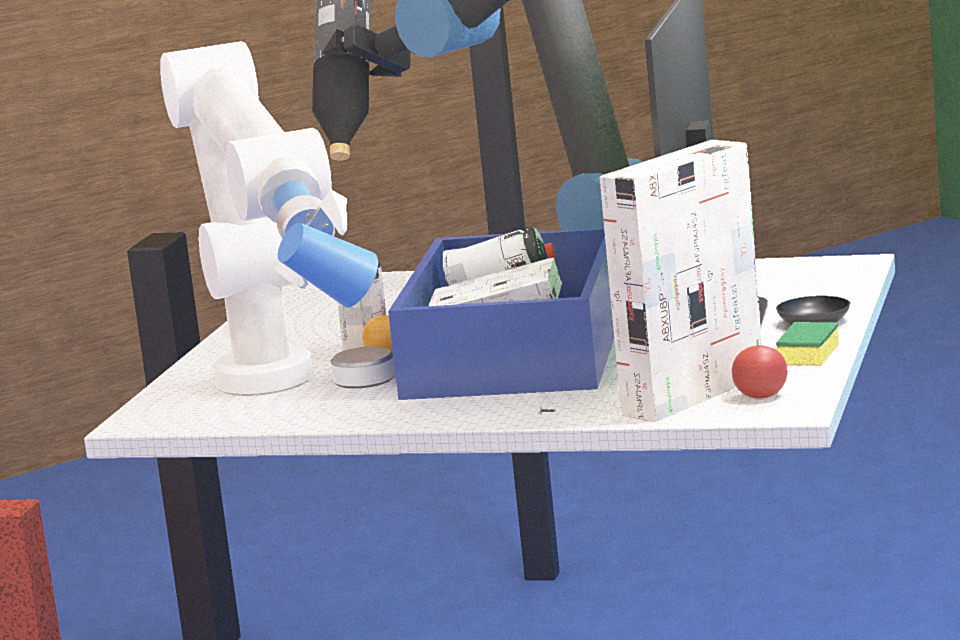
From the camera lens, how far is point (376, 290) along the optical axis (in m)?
3.450

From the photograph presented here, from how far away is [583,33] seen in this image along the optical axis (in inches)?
141.68

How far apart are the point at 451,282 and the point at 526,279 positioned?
16.6 centimetres

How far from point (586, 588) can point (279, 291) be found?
1.700 m

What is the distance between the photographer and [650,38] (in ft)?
10.048

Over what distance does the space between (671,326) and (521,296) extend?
25.5cm

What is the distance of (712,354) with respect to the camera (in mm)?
3107

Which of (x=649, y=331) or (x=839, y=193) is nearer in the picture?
(x=649, y=331)

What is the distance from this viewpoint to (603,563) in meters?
4.998

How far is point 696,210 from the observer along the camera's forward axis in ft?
10.017

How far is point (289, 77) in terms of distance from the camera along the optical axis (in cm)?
616.0

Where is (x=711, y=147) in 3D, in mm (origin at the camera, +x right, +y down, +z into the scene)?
(286, -213, 3101)

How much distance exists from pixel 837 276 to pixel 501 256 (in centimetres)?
54.9

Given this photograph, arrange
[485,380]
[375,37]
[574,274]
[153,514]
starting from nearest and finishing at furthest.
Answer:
[485,380] → [574,274] → [375,37] → [153,514]

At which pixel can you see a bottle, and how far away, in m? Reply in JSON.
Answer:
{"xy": [339, 75], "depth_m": 3.882}

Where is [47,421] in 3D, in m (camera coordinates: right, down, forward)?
(-1.028, 0.241, 5.958)

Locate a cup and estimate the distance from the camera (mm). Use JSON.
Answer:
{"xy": [329, 263], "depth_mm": 2915}

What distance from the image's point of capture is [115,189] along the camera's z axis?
19.532 ft

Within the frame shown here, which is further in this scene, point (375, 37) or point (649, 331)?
point (375, 37)
